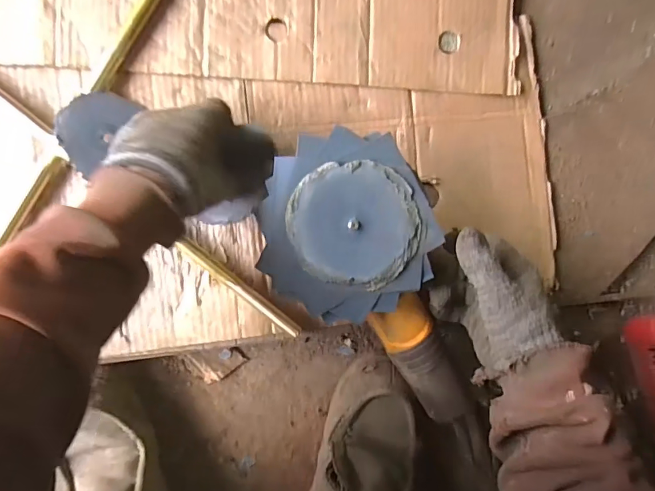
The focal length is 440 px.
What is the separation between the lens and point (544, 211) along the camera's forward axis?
50.9 cm

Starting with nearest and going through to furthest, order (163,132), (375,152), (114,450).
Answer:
(163,132) < (375,152) < (114,450)

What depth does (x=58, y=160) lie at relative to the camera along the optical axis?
17.51 inches

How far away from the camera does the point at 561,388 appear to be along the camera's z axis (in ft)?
1.145

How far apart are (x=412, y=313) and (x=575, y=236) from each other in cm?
23.8

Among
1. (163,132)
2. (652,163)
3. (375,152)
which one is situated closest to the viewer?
(163,132)

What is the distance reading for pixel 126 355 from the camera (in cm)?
46.6

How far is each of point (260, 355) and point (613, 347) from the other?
0.444 metres

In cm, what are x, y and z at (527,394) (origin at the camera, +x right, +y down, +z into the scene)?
(16.6, 12.3, 35.9)

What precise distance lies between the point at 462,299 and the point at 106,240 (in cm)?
34.0

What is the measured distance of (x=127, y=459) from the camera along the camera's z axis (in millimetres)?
458

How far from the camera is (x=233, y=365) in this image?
515 millimetres

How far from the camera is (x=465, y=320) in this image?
0.463 meters

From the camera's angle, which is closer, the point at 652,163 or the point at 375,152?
the point at 375,152

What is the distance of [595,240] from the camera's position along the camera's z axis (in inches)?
20.40

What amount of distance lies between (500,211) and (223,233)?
1.037 feet

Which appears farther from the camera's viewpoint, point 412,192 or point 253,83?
point 253,83

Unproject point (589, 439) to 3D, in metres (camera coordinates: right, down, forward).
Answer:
(0.196, 0.145, 0.324)

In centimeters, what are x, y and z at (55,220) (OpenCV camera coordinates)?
(-17.9, -1.6, 29.2)

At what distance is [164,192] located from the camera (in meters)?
0.334

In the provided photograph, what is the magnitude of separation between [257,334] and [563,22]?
50.3cm

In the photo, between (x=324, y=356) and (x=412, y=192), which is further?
(x=324, y=356)

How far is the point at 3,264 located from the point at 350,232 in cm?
25.2
